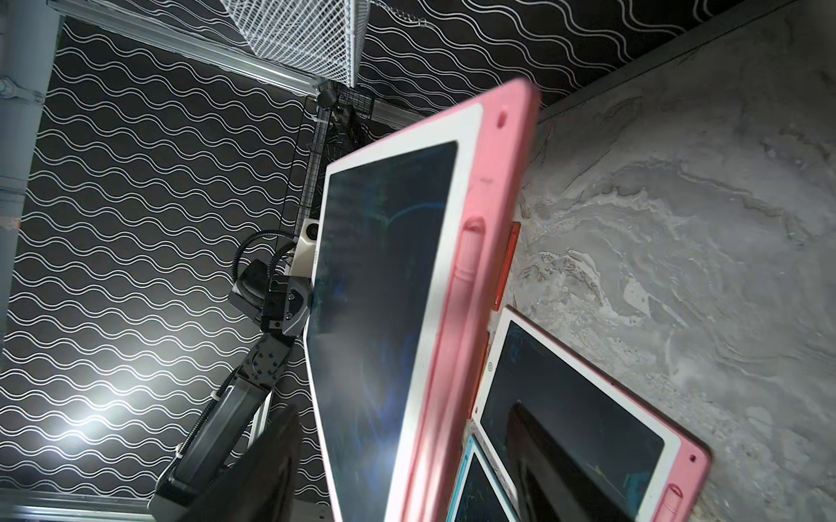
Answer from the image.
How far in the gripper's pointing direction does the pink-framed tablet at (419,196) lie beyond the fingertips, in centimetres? Something like 4.6cm.
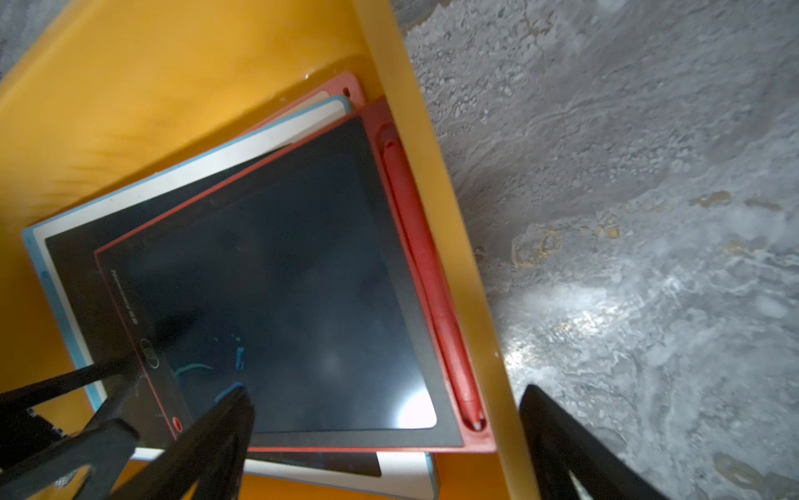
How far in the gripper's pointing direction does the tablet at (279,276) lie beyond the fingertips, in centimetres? Something like 5.6cm.
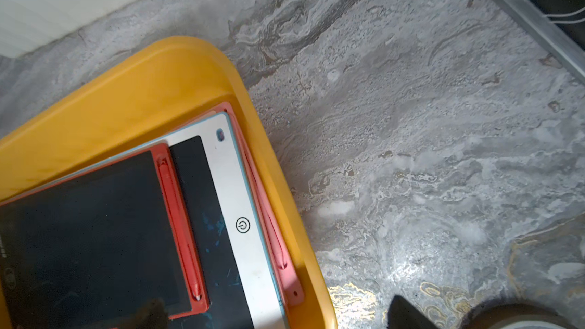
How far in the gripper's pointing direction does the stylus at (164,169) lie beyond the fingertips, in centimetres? Something like 12.1cm.
